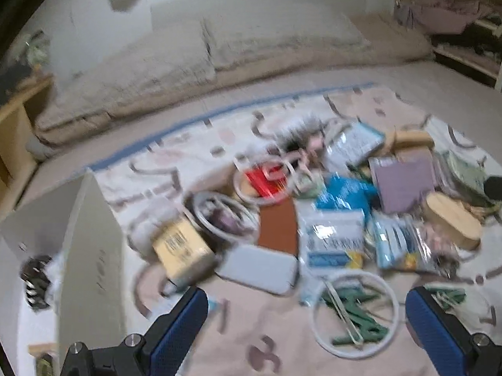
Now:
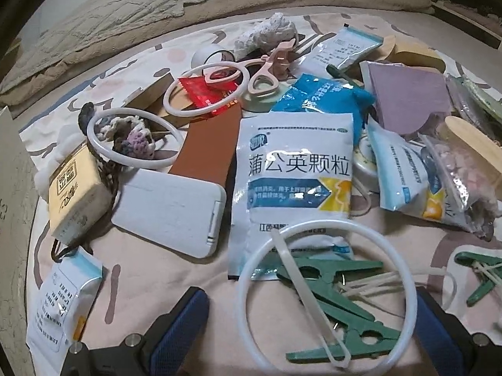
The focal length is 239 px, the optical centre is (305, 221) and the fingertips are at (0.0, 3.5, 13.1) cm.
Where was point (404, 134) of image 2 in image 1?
[397, 213]
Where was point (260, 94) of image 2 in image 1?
[304, 188]
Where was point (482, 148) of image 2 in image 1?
[450, 216]
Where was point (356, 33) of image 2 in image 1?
[366, 128]
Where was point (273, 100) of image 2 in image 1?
[314, 193]
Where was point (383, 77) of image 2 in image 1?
[384, 173]
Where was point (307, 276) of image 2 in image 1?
[342, 301]
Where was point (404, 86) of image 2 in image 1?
[398, 178]
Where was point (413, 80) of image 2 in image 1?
[404, 172]
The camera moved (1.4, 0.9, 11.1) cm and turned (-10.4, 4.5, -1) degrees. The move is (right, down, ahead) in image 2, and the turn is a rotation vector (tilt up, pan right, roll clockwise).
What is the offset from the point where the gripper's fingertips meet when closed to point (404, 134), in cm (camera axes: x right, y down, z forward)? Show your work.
In image 1: (397, 213)
Lens distortion: too large to triangulate
Estimated depth ≈ 16.2 cm
Right of the camera ≈ 7.6 cm
Down from the camera ≈ -6.7 cm
Offset = (right, down, depth) - fingertips = (7.6, -6.7, 16.2) - (0.0, 3.5, 13.1) = (7.6, -10.2, 3.1) cm
Between the fingers? no
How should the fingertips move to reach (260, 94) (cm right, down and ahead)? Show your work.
In image 1: (304, 188)
Lens distortion: too large to triangulate
Estimated depth ≈ 16.9 cm
Right of the camera ≈ -3.6 cm
Down from the camera ≈ -10.2 cm
Offset = (right, down, depth) - fingertips = (-3.6, -10.2, 16.9) - (0.0, 3.5, 13.1) = (-3.6, -13.7, 3.8) cm
Between the fingers? no
